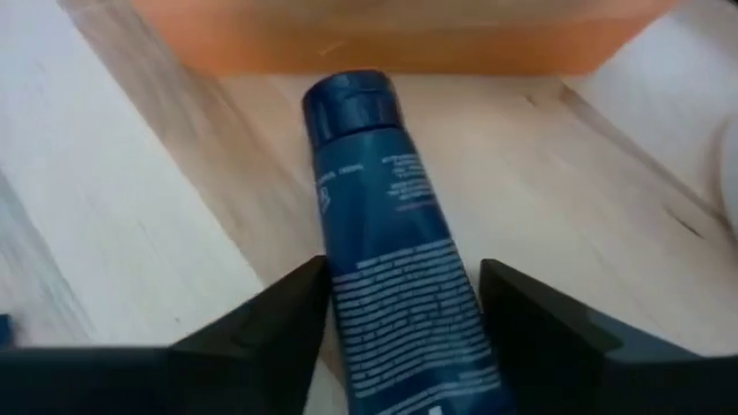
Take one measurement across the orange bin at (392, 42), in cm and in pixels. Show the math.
Physical size ≈ 15.8 cm
Edge pixels: (163, 38), (632, 38)
Size in pixels = 632 - 163 = 469 px
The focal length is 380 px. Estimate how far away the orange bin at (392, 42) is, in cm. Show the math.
Distance from the camera = focal length · physical size / size in pixels = 380 · 15.8 / 469 = 12.8 cm
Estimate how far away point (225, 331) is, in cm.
6.3
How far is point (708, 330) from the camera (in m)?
0.113
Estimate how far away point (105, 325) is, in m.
0.106
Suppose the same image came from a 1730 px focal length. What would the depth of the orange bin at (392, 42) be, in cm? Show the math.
Distance from the camera = focal length · physical size / size in pixels = 1730 · 15.8 / 469 = 58.3 cm
